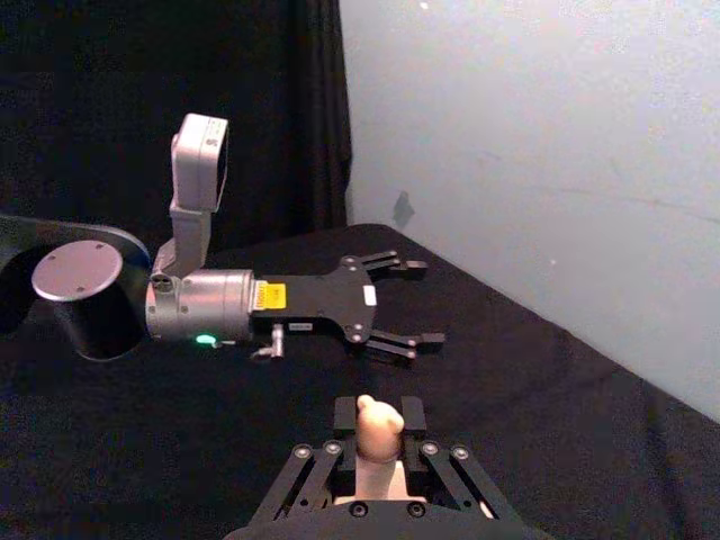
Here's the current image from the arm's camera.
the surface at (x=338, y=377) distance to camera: 47 cm.
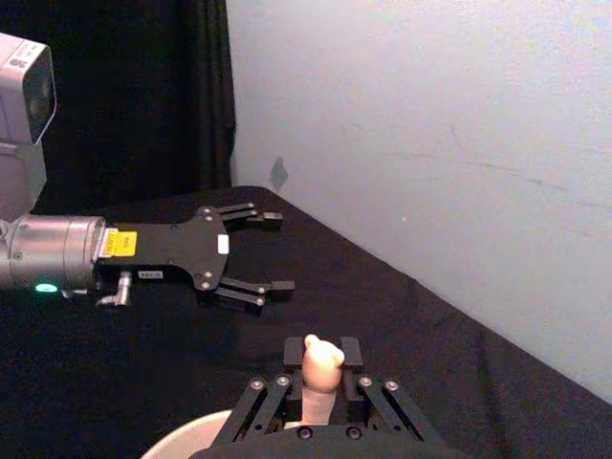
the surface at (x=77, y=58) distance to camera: 72 cm.
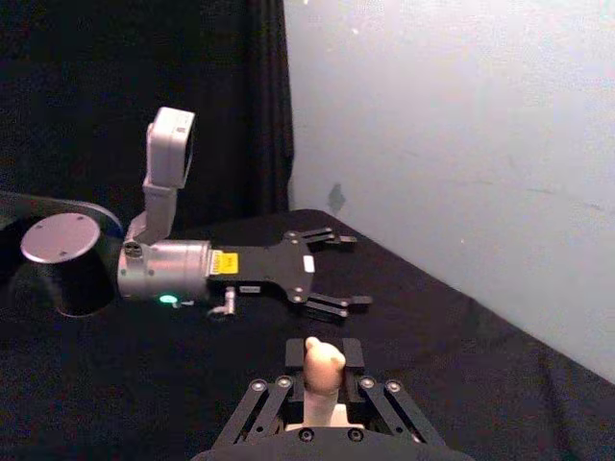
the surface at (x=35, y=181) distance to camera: 77 cm.
